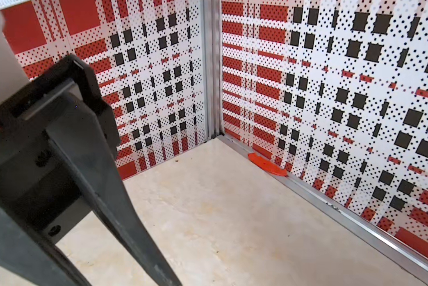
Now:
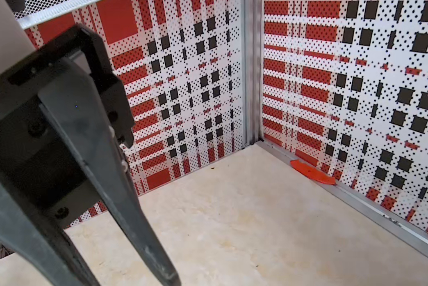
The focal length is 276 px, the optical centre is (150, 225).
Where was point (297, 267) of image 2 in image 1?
[252, 251]
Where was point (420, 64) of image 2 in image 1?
[353, 68]
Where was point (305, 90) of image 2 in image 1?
[259, 88]
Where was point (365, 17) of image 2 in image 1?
[308, 23]
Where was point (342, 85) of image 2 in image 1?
[290, 84]
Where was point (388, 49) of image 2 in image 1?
[328, 53]
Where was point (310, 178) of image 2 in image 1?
[265, 170]
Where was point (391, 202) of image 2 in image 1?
[333, 191]
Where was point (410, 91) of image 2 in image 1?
[346, 91]
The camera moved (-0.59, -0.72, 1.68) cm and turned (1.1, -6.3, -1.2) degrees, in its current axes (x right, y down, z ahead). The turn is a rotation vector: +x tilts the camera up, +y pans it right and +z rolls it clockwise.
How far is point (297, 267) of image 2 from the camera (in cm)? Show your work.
In image 1: (252, 251)
Lens distortion: small
Corrected for the turn = (252, 251) rotated by (-1.1, 6.3, 1.2) degrees = (288, 260)
Disparity in x = 288 - 297 = -9 px, too small to triangulate
Depth ~ 45.4 cm
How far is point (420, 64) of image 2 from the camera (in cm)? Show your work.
In image 1: (353, 68)
Lens distortion: small, but non-square pixels can throw off triangulation
Depth ~ 38.6 cm
